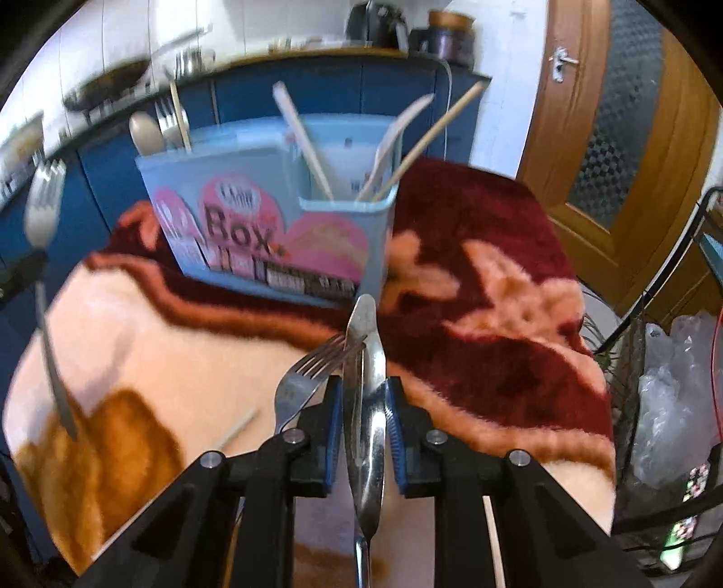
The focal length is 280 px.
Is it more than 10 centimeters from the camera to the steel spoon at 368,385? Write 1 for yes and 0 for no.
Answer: 1
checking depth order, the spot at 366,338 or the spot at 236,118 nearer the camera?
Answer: the spot at 366,338
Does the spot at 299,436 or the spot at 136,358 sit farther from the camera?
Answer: the spot at 136,358
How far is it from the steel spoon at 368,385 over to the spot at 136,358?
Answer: 17.3 centimeters
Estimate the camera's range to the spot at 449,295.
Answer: 21.3 centimeters
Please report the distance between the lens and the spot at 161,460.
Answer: 11.3 centimeters
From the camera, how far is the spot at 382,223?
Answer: 14.4 centimeters
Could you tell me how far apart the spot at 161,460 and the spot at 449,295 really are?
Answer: 23.5 centimeters
